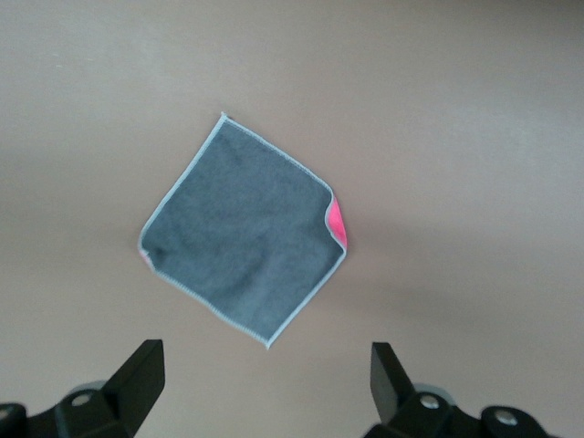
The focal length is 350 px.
how far left or right do the fingers have to go to be in line with the towel at (246, 234)

5.0 cm left.

How much approach distance remains between the fingertips and the towel at (246, 234)?

Approximately 31.2 cm.

